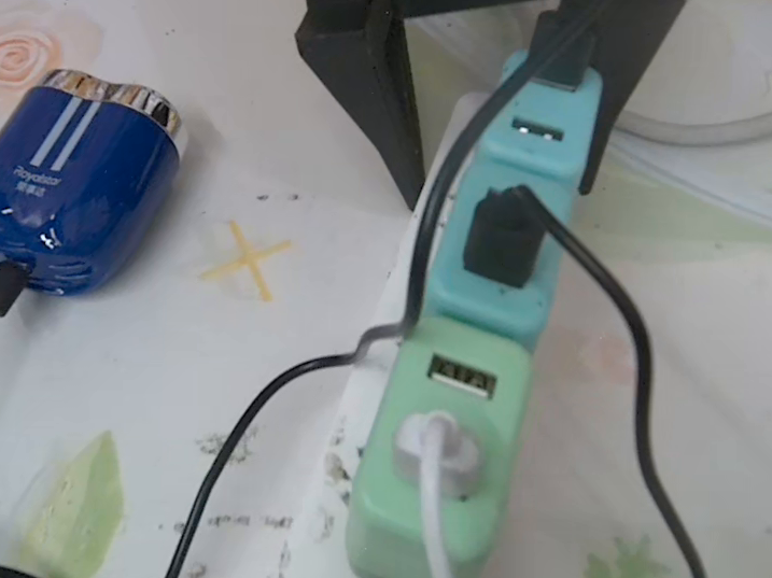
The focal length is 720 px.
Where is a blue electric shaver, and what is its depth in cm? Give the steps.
Location: (67, 187)
Endpoints: (19, 264), (133, 84)
Size in the image = sqrt((133 - 19)^2 + (264 - 84)^2) = 213 px
Real size: about 6.4 cm
Depth = focal length * real size / size in the image = 720 * 6.4 / 213 = 21.6 cm
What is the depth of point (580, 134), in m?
0.163
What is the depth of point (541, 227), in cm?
14.3
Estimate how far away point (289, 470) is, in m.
0.195
